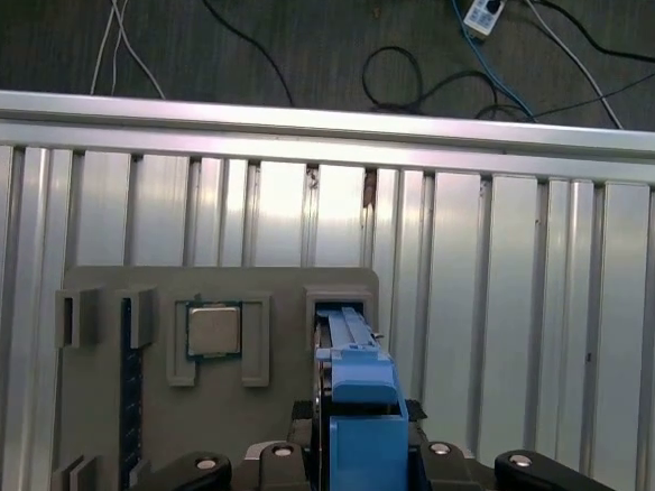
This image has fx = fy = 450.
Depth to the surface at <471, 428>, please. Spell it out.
Thirty centimetres.
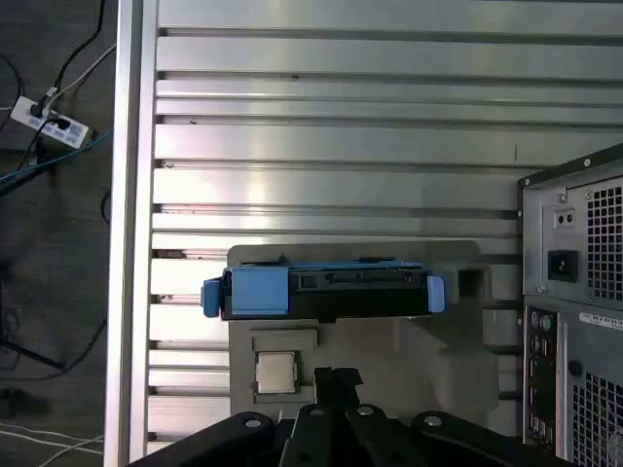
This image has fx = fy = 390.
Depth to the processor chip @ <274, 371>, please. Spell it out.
Thirty-two centimetres.
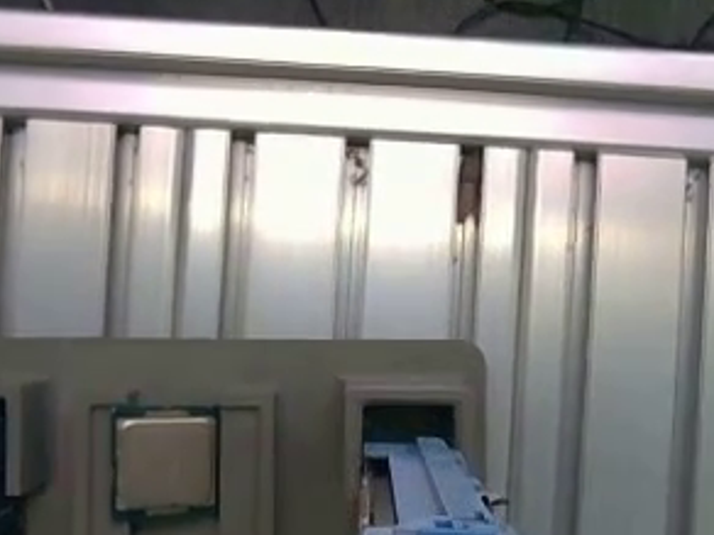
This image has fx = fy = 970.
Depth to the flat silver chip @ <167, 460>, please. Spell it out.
Thirty-two centimetres.
